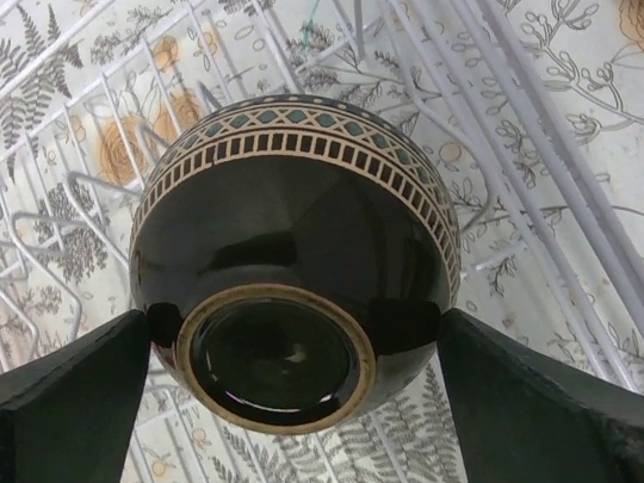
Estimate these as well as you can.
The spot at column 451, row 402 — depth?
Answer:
13.8 centimeters
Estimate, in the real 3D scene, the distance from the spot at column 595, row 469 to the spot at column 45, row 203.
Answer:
31.6 centimeters
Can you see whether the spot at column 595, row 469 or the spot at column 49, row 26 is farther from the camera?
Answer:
the spot at column 49, row 26
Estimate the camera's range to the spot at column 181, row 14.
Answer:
27.4 centimeters
